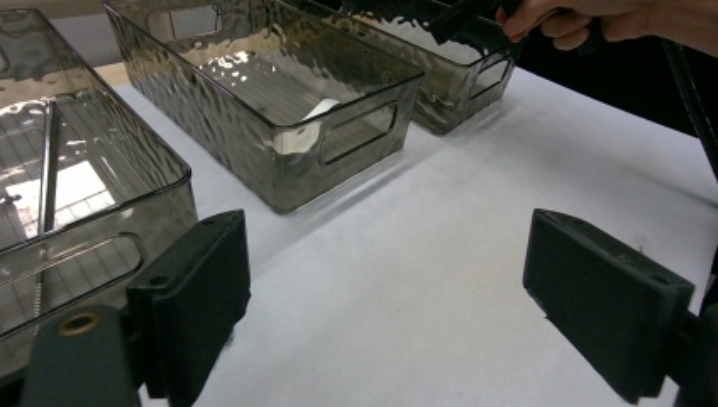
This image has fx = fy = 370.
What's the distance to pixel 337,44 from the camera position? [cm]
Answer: 35.7 cm or so.
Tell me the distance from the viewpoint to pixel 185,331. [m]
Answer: Roughly 0.065 m.
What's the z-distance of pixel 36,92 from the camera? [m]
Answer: That's 0.325 m.
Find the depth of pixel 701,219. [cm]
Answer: The camera is 33.5 cm from pixel 701,219.
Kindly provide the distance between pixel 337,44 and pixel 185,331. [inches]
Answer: roughly 13.4 in
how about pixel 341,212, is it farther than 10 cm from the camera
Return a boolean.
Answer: true
